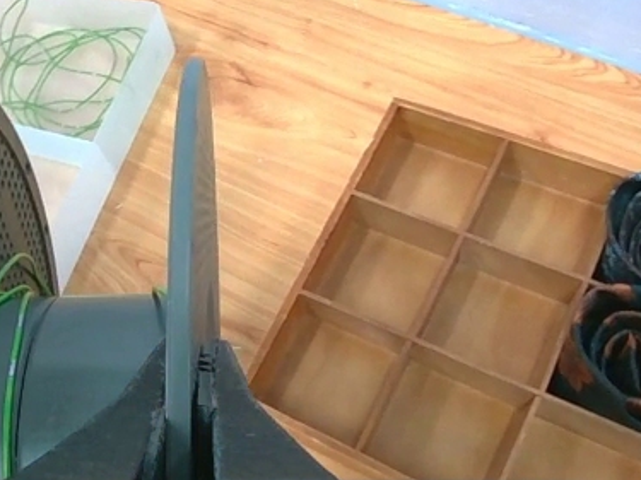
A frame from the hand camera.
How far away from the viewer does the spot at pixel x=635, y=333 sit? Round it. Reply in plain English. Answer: Roughly 49cm.
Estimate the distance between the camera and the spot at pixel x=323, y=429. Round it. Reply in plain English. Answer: Estimated at 51cm.
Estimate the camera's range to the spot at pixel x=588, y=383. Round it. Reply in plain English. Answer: 45cm from the camera.
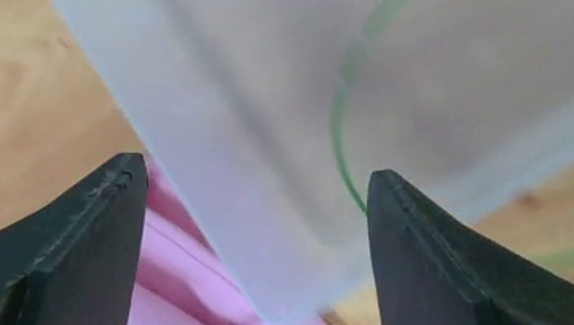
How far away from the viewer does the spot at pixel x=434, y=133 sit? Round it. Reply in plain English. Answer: Roughly 22cm.
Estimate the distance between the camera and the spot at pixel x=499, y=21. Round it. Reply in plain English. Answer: Estimated at 21cm.
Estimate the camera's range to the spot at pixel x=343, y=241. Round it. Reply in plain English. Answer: 24cm from the camera.
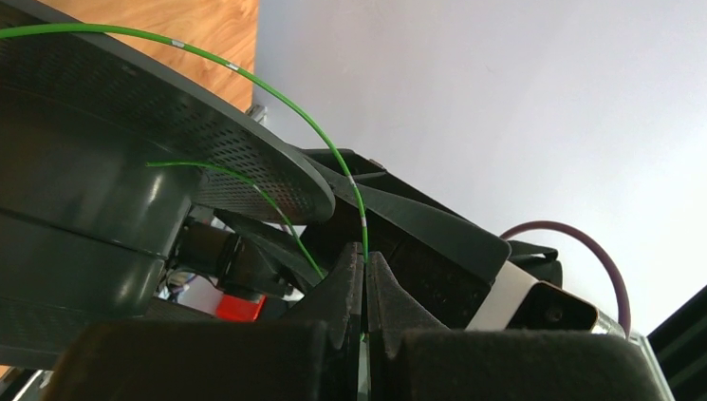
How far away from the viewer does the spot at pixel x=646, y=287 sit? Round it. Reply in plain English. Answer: Roughly 83cm.
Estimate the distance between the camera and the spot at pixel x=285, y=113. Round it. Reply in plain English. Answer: Estimated at 75cm.
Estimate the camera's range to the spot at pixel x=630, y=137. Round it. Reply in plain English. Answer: 65cm from the camera.
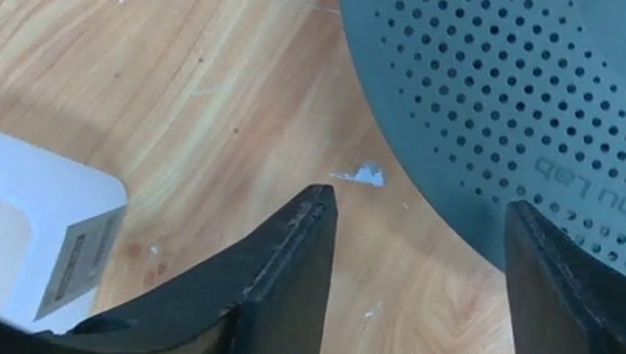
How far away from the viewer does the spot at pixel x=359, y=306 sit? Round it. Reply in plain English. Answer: Roughly 24cm.
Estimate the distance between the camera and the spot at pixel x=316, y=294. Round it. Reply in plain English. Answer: Estimated at 13cm.
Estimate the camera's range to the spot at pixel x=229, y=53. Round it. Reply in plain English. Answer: 23cm from the camera.
